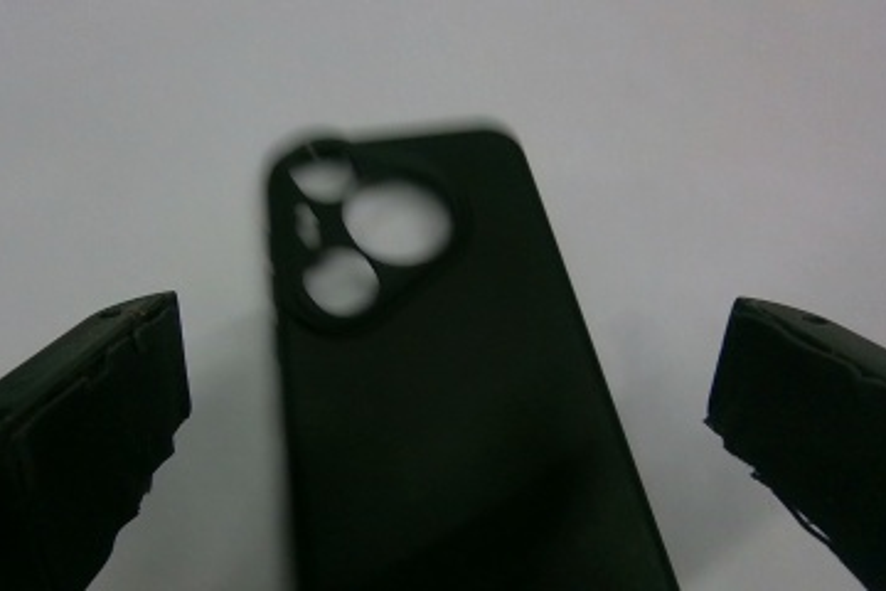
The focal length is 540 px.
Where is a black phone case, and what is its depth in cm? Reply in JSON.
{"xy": [466, 486], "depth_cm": 11.0}
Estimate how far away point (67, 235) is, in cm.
14.6
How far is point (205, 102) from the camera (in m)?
0.168
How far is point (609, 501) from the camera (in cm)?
11.0
